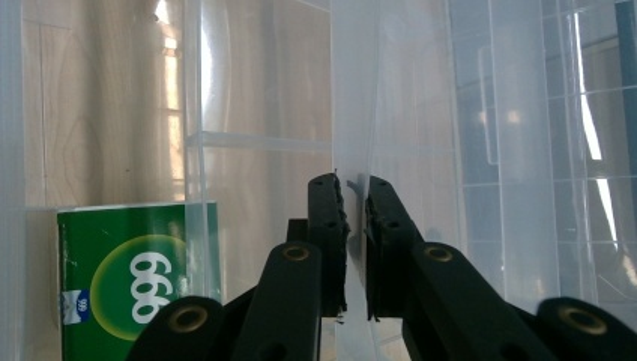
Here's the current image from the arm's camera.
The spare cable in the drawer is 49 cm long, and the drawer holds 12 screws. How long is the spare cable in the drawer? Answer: The spare cable is 49 cm long.
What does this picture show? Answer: It shows a black gripper at the upright wall of a clear plastic container, with a green box to the left.
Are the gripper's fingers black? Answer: Yes, they are black.
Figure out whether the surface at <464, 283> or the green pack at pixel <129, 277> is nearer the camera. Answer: surface at <464, 283>
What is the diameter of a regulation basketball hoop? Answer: A regulation basketball hoop is 18 inches, or about 46 cm, in diameter.
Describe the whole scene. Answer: A black two-fingered gripper reaches in from the bottom of the view, with its fingers on either side of a clear plastic wall. To the left is a green box with a yellow ring and white digits on it. A pale wood-look surface shows on the left, and a bluish tiled or gridded area shows through the plastic on the right.
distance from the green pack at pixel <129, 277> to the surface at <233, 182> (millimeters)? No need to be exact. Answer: 129
